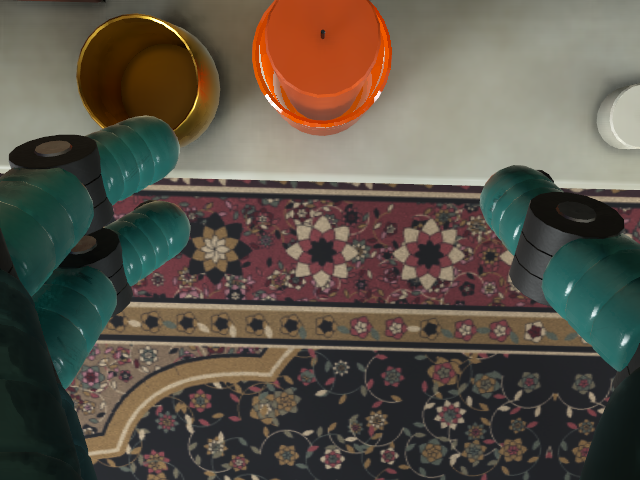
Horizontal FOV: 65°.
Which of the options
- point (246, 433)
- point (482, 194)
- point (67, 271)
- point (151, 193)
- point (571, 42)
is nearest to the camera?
point (67, 271)

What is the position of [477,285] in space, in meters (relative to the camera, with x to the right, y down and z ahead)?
(0.223, 0.064, 0.710)

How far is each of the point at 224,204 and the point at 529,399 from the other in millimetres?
525

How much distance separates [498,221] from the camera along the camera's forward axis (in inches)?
4.63

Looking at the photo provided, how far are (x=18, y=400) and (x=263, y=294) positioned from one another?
666 millimetres

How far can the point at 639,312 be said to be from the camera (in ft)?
0.269

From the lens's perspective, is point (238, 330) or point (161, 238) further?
point (238, 330)

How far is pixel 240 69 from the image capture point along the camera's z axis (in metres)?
0.304

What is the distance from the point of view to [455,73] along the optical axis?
30.4 cm

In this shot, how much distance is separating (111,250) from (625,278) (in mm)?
102

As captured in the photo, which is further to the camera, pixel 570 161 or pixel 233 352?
pixel 233 352

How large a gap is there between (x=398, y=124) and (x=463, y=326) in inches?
18.92

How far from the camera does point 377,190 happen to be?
689mm

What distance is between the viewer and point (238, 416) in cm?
74.1

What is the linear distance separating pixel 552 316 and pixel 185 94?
61.7cm

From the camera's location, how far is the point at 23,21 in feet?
0.985

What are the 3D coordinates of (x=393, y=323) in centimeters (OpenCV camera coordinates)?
(10.5, 12.0, 71.8)

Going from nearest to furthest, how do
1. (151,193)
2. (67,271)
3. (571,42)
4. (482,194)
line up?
(67,271) → (482,194) → (571,42) → (151,193)

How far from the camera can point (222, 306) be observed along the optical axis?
715mm

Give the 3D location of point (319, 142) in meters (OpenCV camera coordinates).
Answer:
(0.000, -0.060, 0.311)

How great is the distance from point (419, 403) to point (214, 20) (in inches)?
24.06

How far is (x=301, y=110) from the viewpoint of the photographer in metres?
0.274

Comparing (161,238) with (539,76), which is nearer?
(161,238)
